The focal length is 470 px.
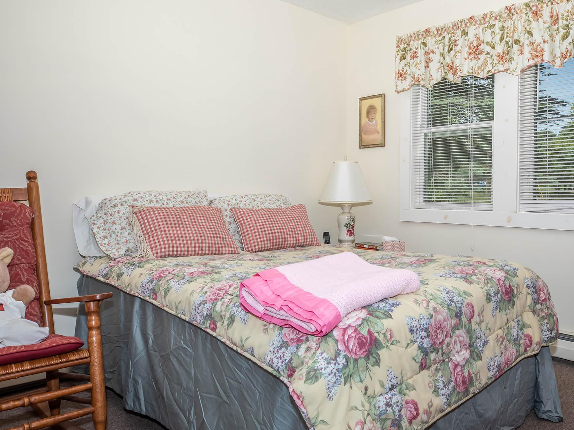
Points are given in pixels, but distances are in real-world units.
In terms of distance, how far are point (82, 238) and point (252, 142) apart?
145 centimetres

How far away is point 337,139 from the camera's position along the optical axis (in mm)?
4205

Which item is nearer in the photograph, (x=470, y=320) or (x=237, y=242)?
(x=470, y=320)

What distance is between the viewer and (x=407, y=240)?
12.7 ft

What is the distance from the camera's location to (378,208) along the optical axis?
4.07 metres

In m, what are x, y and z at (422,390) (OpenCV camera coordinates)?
(0.41, 0.54, 1.45)

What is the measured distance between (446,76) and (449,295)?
2.34 m

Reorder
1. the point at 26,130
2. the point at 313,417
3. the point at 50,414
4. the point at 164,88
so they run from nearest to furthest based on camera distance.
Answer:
the point at 313,417
the point at 50,414
the point at 26,130
the point at 164,88

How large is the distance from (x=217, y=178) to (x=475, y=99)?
1.97 m

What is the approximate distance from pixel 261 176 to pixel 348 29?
1.67m

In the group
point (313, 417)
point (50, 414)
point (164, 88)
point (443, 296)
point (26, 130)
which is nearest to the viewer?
point (313, 417)

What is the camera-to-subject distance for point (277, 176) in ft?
12.3

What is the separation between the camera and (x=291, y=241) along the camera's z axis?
3.05 metres

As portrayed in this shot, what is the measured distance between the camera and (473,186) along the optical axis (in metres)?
3.49

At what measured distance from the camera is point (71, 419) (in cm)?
183

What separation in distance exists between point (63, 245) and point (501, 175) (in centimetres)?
289

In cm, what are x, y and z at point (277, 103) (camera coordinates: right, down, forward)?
(-7, -88, 372)

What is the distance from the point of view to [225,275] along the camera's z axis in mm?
2002

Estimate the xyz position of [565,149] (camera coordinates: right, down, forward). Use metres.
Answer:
(1.79, -0.42, 3.03)

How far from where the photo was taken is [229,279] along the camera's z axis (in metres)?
1.92

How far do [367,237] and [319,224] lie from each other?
43cm

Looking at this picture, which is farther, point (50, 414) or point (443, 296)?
point (50, 414)
